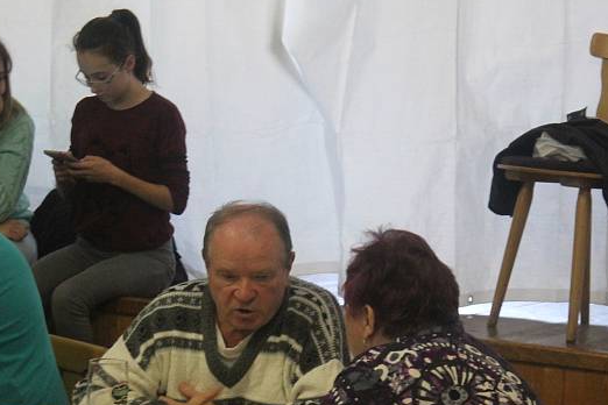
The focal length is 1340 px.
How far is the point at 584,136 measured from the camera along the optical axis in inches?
159

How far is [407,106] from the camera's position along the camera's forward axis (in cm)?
475

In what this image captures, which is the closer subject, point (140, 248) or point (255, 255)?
point (255, 255)

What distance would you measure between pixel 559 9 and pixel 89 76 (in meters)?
1.61

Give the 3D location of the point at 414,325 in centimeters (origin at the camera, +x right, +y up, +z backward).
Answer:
(20, -22, -241)

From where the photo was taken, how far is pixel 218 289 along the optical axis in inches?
105

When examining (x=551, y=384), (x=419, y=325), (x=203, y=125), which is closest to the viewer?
(x=419, y=325)

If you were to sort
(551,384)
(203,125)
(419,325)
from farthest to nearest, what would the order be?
(203,125) → (551,384) → (419,325)

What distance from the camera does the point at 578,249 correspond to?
4.12m

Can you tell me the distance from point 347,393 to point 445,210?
249 cm

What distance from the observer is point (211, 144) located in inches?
204

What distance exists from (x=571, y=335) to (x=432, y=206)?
2.95ft

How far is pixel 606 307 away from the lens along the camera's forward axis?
4721 millimetres

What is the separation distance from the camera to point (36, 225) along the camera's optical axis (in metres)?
4.92

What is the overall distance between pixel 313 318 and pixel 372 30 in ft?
7.47

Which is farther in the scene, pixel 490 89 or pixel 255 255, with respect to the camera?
pixel 490 89

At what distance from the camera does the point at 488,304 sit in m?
4.75

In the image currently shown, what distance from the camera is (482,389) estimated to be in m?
2.29

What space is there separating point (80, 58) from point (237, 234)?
1.84 metres

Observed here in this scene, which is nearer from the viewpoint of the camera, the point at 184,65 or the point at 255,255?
the point at 255,255

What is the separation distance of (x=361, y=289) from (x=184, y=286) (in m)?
0.52

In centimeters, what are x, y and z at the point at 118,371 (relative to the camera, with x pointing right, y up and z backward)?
(-36, -33, -257)

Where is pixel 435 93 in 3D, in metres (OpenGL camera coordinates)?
(0.46, 0.38, -4.72)
